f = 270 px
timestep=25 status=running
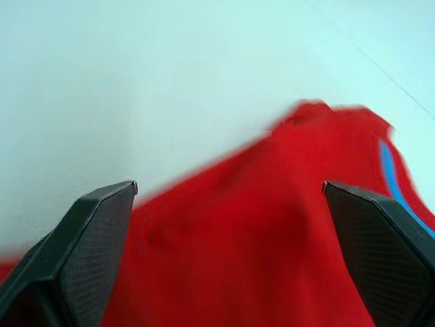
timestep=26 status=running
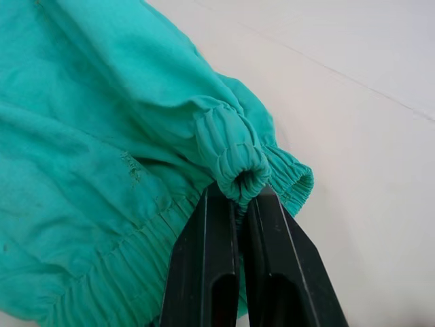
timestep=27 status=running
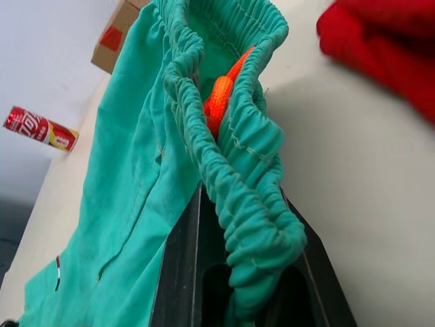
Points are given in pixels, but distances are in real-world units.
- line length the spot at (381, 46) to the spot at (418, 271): 86 mm.
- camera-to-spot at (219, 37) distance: 126 mm.
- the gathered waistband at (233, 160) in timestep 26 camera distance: 68 mm.
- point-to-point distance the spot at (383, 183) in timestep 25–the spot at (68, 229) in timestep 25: 171 mm.
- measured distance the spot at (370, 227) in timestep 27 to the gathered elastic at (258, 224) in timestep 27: 61 mm.
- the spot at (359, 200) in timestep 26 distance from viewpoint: 138 mm.
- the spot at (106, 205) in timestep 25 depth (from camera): 74 mm.
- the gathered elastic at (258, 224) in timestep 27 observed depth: 55 mm.
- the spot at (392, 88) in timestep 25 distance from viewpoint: 272 mm.
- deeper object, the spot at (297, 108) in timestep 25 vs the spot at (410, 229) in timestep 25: The spot at (297, 108) in timestep 25.
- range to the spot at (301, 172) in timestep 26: 117 mm.
